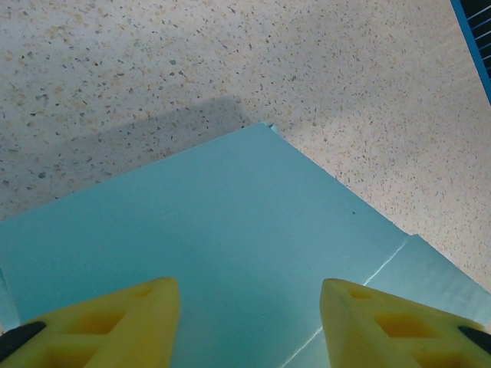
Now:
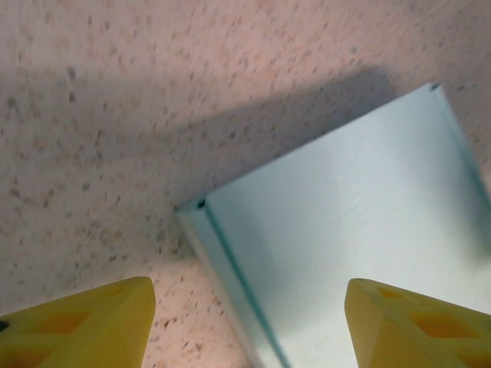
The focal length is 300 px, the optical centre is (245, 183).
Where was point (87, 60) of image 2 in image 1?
out of view
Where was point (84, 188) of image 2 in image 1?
out of view
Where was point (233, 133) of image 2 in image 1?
[42, 173]
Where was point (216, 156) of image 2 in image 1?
[25, 201]
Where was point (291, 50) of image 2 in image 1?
[100, 74]
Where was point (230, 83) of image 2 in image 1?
[29, 122]
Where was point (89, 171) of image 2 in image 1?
out of view
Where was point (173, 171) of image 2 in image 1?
out of view
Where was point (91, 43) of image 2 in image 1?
out of view
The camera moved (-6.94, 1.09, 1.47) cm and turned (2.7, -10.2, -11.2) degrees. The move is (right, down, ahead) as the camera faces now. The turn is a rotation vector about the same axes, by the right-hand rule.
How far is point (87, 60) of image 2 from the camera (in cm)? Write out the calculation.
Match in image 1: out of view, so can't triangulate
Estimated depth ≈ 13.7 cm
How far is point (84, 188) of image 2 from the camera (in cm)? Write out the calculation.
Match in image 1: out of view, so can't triangulate
Estimated depth ≈ 12.9 cm
